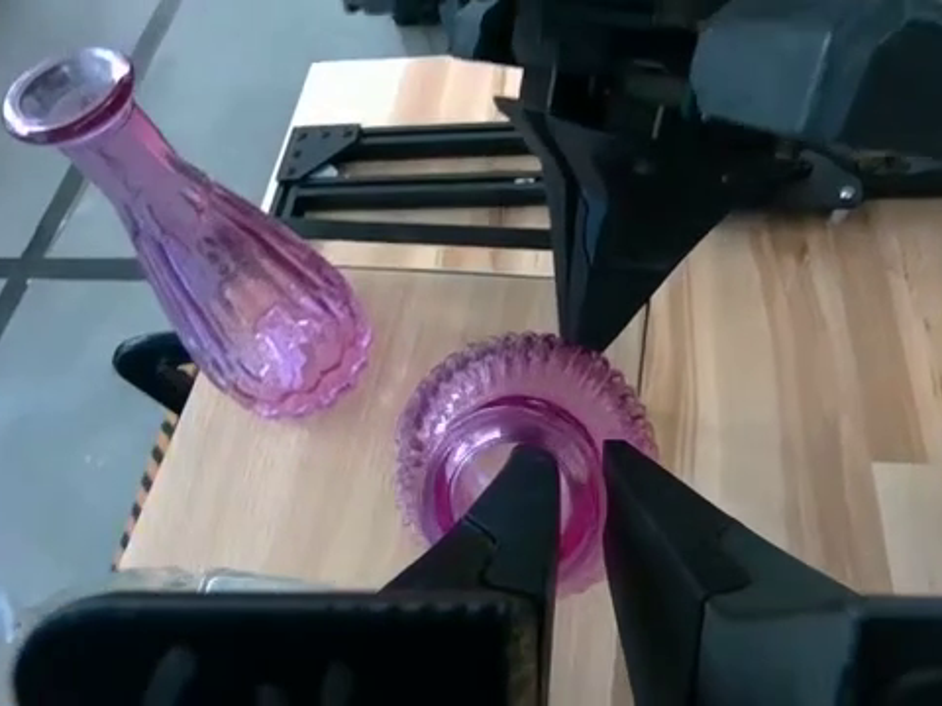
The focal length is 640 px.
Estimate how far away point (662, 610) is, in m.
0.07
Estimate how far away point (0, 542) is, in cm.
133.0
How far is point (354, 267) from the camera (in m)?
0.30
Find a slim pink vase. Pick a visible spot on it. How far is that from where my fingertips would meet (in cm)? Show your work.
Where the fingertips would meet: pixel (587, 469), depth ≈ 11.0 cm
Slim pink vase: pixel (260, 304), depth ≈ 22.9 cm
Ahead = object depth − fingertip depth = 22.9 − 11.0 = 11.9 cm
Right of the fingertips ≈ -10.7 cm
Down from the fingertips ≈ -3.8 cm
Distance = √(ahead² + right² + down²) = √(11.9² + (-10.7)² + (-3.8)²) = 16.4 cm
